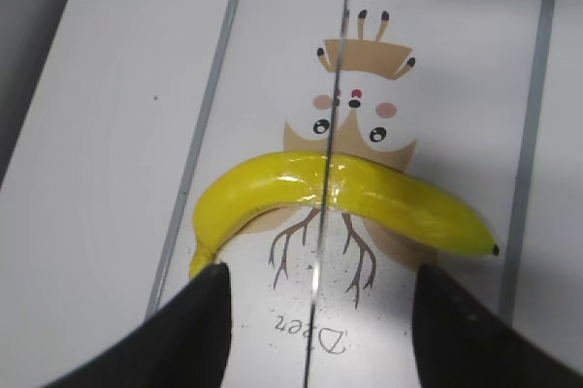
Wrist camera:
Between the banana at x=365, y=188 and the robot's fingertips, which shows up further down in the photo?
the robot's fingertips
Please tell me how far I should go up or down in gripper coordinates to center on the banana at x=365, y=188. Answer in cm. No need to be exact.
down: 3 centimetres
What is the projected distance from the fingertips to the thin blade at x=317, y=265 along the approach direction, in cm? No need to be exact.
approx. 16 centimetres
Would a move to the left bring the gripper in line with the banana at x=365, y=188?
no
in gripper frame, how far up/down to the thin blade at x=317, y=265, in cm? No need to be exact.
down: 9 centimetres
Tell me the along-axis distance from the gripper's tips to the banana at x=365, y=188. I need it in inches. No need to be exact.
approx. 6 inches
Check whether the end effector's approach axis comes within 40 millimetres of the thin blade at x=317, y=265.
no
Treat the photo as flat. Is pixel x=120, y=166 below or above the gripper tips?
above
